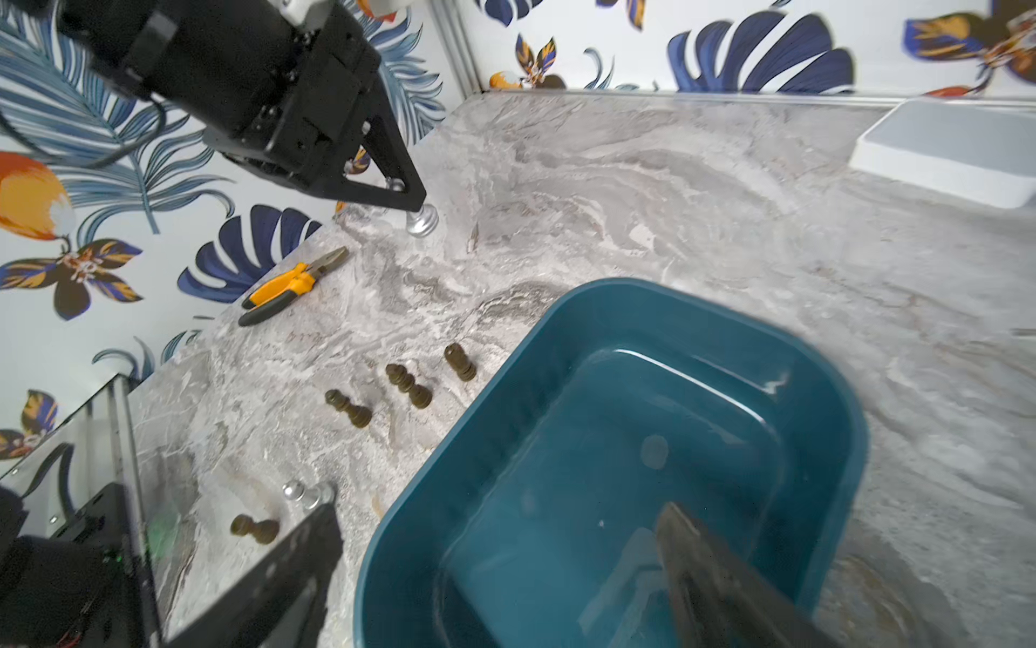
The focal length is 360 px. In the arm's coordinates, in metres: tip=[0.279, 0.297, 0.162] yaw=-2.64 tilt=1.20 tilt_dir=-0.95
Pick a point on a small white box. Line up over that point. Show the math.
Small white box: pixel (929, 152)
Spot straight below the gripper: (582, 596)
Offset right in the image ~ 0.303 m
Offset up in the image ~ 0.247 m
Image right, in the arm's axes = (cos(yaw), sin(yaw)) = (cos(-2.64), sin(-2.64)) = (-0.877, -0.481)
Image up, in the arm's axes = (-sin(yaw), cos(yaw)) = (0.481, -0.877)
Move = offset right * image right + offset up * image up = 0.303 * (-0.877, -0.481) + 0.247 * (0.481, -0.877) = (-0.147, -0.362) m
Target = tip + move = (0.279, 0.297) + (-0.147, -0.362) = (0.132, -0.065) m
Length of the move = sqrt((-0.147)**2 + (-0.362)**2) = 0.391 m
Lined up before the move (within 0.02 m)? 0.391 >= 0.02, so no
